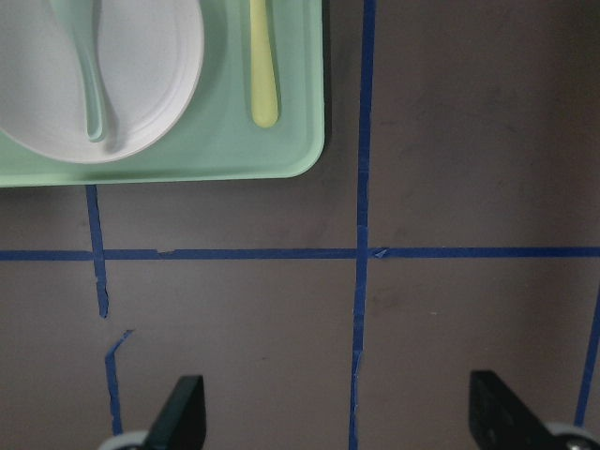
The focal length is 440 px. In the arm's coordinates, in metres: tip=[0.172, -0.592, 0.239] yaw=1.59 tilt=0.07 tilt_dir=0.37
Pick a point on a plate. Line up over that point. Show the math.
Plate: at (151, 56)
Spot straight below the gripper: (310, 244)
Offset right in the picture ~ -0.128 m
Offset up in the picture ~ 0.164 m
Picture right, in the arm's axes = (cos(yaw), sin(yaw)) = (cos(1.59), sin(1.59)) = (-0.019, 1.000)
Picture up, in the arm's axes = (-sin(yaw), cos(yaw)) = (-1.000, -0.019)
Move = offset right * picture right + offset up * picture up = -0.128 * (-0.019, 1.000) + 0.164 * (-1.000, -0.019) = (-0.162, -0.131) m
Target = tip + move = (0.172, -0.592) + (-0.162, -0.131) = (0.010, -0.723) m
Distance to move = sqrt((-0.162)**2 + (-0.131)**2) = 0.208 m
Lined up before moving (within 0.02 m)? 0.208 >= 0.02, so no
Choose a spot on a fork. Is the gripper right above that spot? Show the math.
Fork: at (264, 66)
Spot straight below the gripper: (310, 244)
Offset right in the picture ~ -0.035 m
Offset up in the picture ~ 0.155 m
Picture right, in the arm's axes = (cos(yaw), sin(yaw)) = (cos(1.59), sin(1.59)) = (-0.019, 1.000)
Picture up, in the arm's axes = (-sin(yaw), cos(yaw)) = (-1.000, -0.019)
Move = offset right * picture right + offset up * picture up = -0.035 * (-0.019, 1.000) + 0.155 * (-1.000, -0.019) = (-0.154, -0.038) m
Target = tip + move = (0.172, -0.592) + (-0.154, -0.038) = (0.018, -0.630) m
Distance to move = sqrt((-0.154)**2 + (-0.038)**2) = 0.159 m
Lined up (within 0.02 m)? 0.159 >= 0.02, so no
